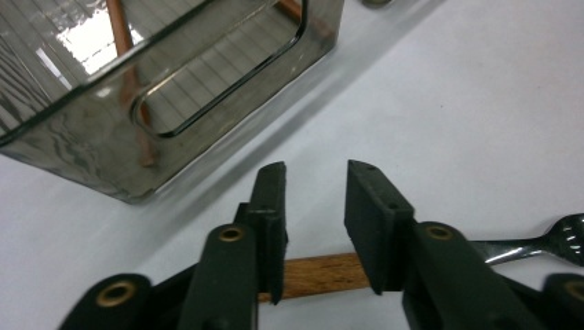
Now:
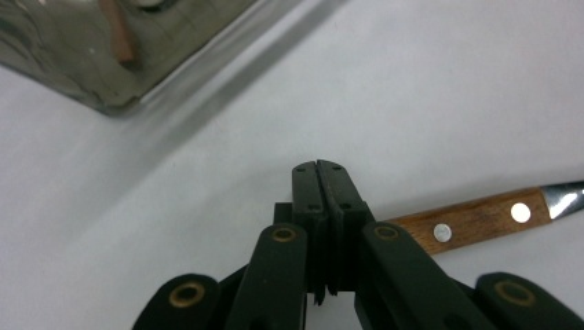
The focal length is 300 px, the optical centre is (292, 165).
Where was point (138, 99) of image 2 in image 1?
[154, 191]
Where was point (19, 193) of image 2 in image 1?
[53, 266]
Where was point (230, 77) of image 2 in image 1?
[226, 172]
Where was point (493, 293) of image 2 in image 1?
on the gripper
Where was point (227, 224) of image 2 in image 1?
hidden
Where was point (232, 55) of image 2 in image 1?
[227, 155]
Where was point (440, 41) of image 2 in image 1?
[388, 142]
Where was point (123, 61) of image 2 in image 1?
[146, 165]
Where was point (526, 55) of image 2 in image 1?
[456, 151]
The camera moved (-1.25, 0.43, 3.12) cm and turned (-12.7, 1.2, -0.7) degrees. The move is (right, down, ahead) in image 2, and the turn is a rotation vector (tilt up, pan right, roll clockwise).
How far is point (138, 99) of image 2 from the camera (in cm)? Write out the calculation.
Match in image 1: (154, 191)
Lens distortion: small
Without the rotation = (154, 191) rotated by (12.7, -1.2, 0.7) degrees = (146, 122)
Disparity in y = 122 - 99 = 23 px
Pixels from centre = 122 - 165 = -43 px
Depth = (focal length * move down - pixels from centre * move ahead) / disparity = (300 * 0.43 - (-43) * 3.12) / 23 = (129 - (-134.16)) / 23 = 263.16 / 23 = 11.4 cm
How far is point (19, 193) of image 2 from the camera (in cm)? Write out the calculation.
Match in image 1: (53, 266)
Lens distortion: small
Without the rotation = (53, 266) rotated by (12.7, -1.2, 0.7) degrees = (53, 194)
Disparity in x = 53 - 19 = 34 px
Pixels from centre = 53 - 292 = -239 px
Depth = (focal length * move right - pixels from centre * move ahead) / disparity = (300 * (-1.25) - (-239) * 3.12) / 34 = (-375 - (-745.68)) / 34 = 370.68 / 34 = 10.9 cm
